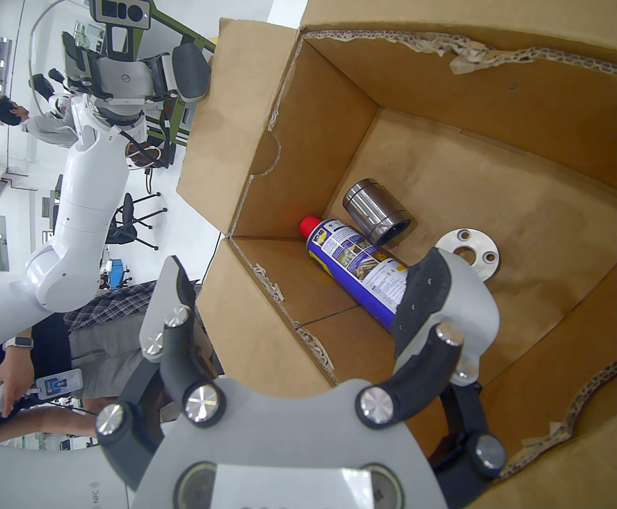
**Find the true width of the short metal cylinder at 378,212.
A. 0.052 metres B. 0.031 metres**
A. 0.052 metres

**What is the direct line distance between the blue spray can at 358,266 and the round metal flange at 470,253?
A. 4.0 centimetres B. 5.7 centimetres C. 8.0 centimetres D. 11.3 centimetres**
D. 11.3 centimetres

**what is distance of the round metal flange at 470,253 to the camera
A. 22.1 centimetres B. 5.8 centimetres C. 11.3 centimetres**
A. 22.1 centimetres

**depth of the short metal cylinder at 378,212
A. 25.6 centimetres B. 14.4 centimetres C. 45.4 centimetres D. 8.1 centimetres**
A. 25.6 centimetres

